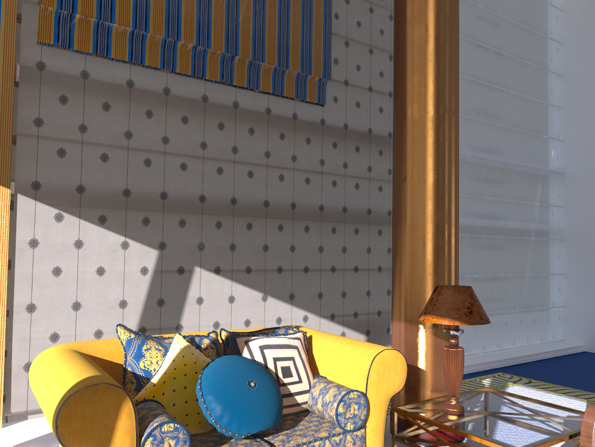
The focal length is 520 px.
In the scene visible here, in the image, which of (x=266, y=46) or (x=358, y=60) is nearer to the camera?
(x=266, y=46)

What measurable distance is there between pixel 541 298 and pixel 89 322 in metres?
6.04

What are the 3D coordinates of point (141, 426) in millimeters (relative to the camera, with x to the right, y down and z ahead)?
(-721, 850, 2224)

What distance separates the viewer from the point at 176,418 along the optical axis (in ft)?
8.38

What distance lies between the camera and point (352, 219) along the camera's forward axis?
18.3 ft

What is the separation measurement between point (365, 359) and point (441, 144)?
5.69ft

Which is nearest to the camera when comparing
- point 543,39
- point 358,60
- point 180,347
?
point 180,347

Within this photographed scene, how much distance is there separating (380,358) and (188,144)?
2660 millimetres

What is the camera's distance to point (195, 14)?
4432mm

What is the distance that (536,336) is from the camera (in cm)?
725

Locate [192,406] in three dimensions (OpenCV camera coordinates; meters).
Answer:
(-0.59, 0.89, 2.59)

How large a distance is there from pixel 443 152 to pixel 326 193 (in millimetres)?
1829

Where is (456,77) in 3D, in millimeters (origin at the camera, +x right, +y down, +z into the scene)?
(1106, -1135, 3859)

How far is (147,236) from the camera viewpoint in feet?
14.1

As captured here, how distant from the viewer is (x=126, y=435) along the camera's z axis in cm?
208

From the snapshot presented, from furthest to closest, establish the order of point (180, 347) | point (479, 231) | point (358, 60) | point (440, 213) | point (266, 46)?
point (479, 231), point (358, 60), point (266, 46), point (440, 213), point (180, 347)

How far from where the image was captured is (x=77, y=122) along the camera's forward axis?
4.00m

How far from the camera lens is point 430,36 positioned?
378cm

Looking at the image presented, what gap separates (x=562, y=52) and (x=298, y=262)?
225 inches

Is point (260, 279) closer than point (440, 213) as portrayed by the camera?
No

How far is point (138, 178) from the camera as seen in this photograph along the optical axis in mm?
4262

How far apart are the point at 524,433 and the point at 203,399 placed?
951 centimetres

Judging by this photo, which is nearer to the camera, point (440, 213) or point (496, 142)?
point (440, 213)
